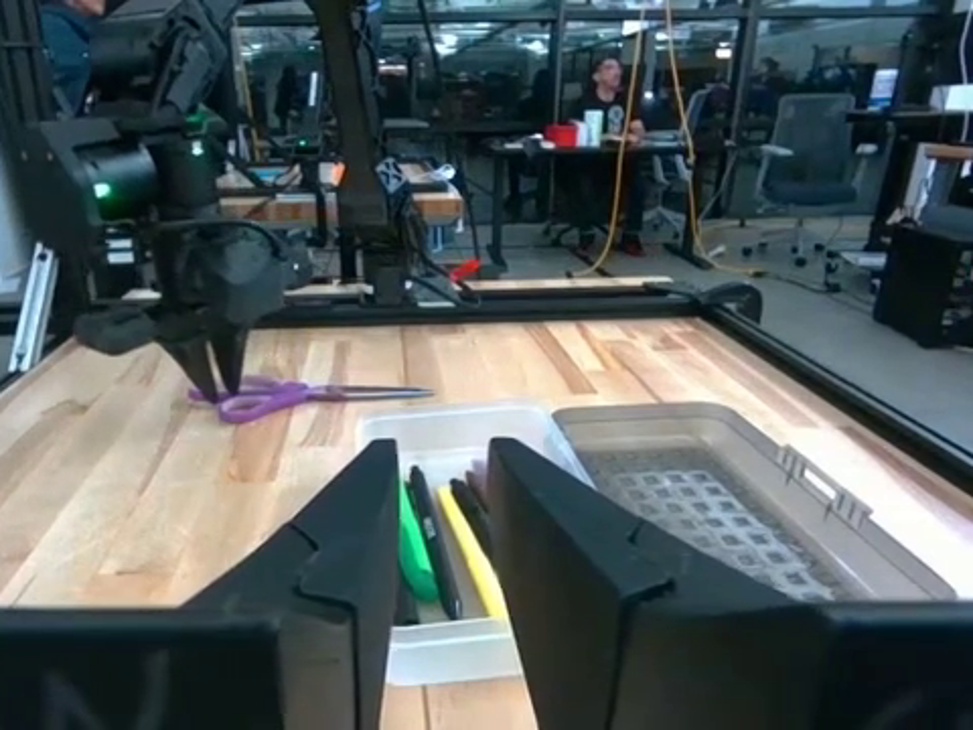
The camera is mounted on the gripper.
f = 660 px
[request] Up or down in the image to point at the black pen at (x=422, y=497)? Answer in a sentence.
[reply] Going by the hand-eye camera, the hand must shift toward the black pen at (x=422, y=497) down.
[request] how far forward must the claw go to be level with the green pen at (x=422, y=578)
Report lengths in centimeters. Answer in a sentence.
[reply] The axial distance from the jaws to the green pen at (x=422, y=578) is 19 centimeters.
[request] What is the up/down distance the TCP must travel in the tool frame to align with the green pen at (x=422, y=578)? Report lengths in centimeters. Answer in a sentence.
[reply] According to the wrist camera, the green pen at (x=422, y=578) sits relative to the claw's center line at 17 centimeters down.
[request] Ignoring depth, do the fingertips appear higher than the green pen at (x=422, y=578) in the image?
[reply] Yes.
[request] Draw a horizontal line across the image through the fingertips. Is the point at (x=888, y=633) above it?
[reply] No.
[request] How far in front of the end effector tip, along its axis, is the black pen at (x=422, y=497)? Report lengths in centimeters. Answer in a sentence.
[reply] The along-axis distance from the fingertips to the black pen at (x=422, y=497) works out to 26 centimeters.
